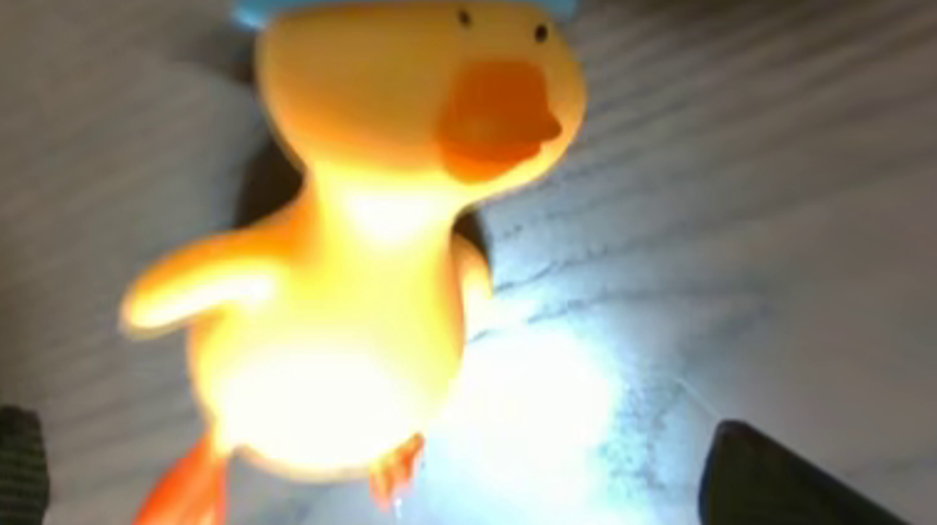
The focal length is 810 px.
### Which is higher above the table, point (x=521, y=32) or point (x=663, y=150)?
Point (x=521, y=32)

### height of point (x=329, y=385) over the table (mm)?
~43 mm

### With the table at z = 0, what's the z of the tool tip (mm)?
~81 mm

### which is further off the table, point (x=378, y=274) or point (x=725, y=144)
Point (x=378, y=274)

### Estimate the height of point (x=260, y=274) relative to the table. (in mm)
~44 mm

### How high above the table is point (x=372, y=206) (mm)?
~46 mm

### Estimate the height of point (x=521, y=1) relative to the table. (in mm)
~38 mm

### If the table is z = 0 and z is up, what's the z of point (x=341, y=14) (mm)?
~46 mm

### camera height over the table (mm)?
~160 mm

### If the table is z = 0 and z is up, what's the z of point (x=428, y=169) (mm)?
~50 mm

